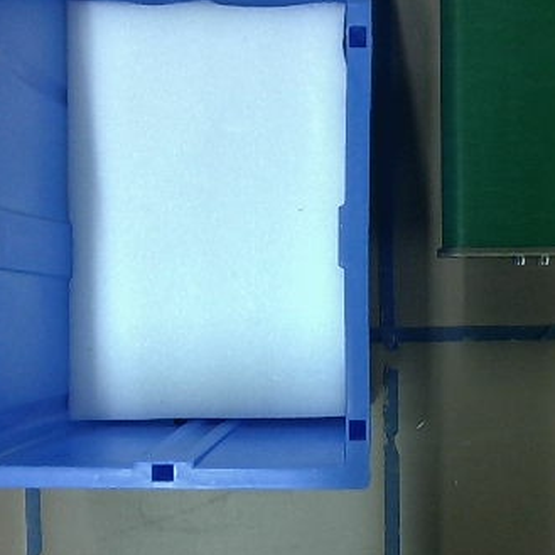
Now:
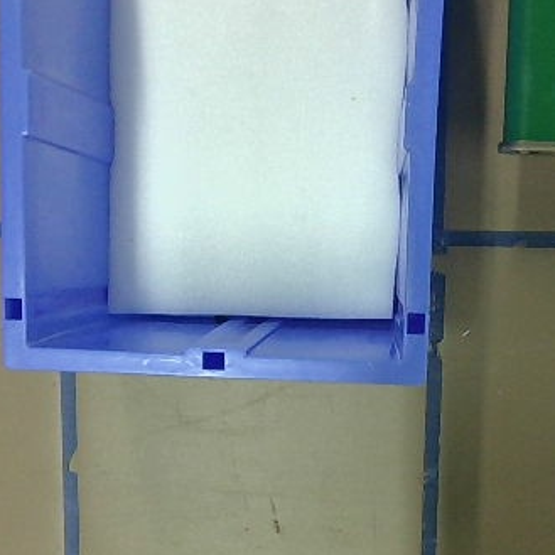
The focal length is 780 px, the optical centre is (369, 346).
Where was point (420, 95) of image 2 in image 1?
[353, 215]
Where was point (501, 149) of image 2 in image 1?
[441, 254]
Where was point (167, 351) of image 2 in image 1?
[117, 465]
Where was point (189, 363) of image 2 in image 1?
[139, 476]
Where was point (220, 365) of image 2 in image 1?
[168, 476]
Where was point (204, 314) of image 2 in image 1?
[164, 418]
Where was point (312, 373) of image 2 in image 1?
[258, 482]
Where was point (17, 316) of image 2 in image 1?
out of view
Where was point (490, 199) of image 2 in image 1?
[437, 297]
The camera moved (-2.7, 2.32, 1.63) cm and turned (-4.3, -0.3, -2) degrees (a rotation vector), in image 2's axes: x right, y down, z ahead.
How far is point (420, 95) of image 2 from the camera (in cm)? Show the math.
Same point in image 1: (353, 215)
Lens distortion: small
With the camera's turn undone = (353, 215) rotated by (4.3, 0.3, 2) degrees = (363, 154)
Parallax in y = 154 - 95 = 59 px
Pixels from centre = 154 - 346 = -192 px
Depth = (focal length * move down - pixels from centre * move ahead) / parallax = (780 * 2.32 - (-192) * 1.63) / 59 = (1809.6 - (-312.96)) / 59 = 2122.56 / 59 = 36.0 cm
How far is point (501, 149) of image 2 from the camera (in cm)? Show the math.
Same point in image 1: (441, 254)
Lens distortion: small
With the camera's turn undone = (441, 254) rotated by (4.3, 0.3, 2) degrees = (450, 197)
Parallax in x = 450 - 501 = -51 px
Pixels from centre = 450 - 369 = 81 px
Depth = (focal length * move right - pixels from centre * move ahead) / parallax = (780 * (-2.7) - 81 * 1.63) / (-51) = (-2106 - 132.03) / (-51) = -2238.03 / (-51) = 43.9 cm
